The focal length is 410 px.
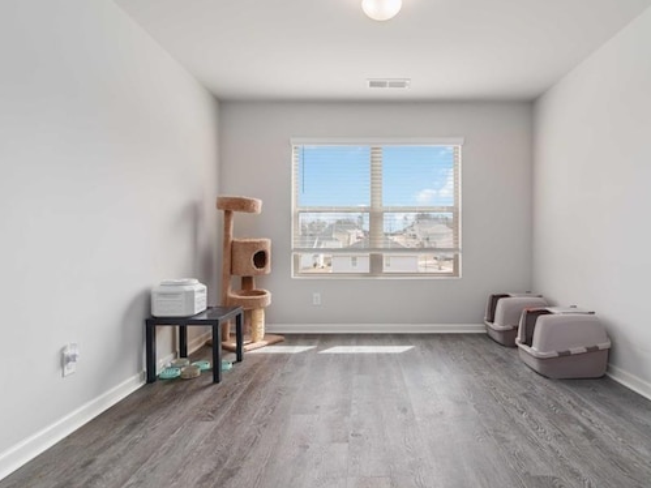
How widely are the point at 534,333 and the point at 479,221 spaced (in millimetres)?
1582

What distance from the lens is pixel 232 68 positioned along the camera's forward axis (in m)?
3.49

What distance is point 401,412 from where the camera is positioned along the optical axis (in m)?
2.22

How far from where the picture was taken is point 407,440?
74.9 inches

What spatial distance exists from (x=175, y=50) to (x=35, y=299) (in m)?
2.11

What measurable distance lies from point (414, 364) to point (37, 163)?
263cm

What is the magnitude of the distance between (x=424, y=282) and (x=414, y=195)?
3.05 ft

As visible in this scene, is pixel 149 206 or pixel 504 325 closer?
pixel 149 206

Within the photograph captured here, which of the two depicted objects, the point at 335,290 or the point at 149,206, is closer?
the point at 149,206

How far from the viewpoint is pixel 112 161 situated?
2542 millimetres

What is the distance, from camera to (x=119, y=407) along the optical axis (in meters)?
2.43

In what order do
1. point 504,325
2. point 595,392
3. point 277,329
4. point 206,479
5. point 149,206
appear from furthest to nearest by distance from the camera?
point 277,329 → point 504,325 → point 149,206 → point 595,392 → point 206,479

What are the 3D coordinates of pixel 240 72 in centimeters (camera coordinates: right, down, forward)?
(-71, -145, 356)

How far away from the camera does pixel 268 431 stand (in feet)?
6.74

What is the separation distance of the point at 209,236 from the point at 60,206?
1938 millimetres

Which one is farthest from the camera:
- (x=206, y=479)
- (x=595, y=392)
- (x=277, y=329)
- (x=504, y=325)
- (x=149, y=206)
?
(x=277, y=329)

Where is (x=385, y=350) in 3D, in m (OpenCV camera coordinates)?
(0.53, 0.93, 3.51)

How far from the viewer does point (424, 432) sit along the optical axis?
1.98 metres

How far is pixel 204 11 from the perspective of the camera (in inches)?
104

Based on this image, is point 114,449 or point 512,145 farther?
point 512,145

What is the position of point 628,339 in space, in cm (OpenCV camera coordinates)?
(201, 64, 252)

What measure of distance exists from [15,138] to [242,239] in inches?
84.1

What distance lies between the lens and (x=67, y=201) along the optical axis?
7.08 ft
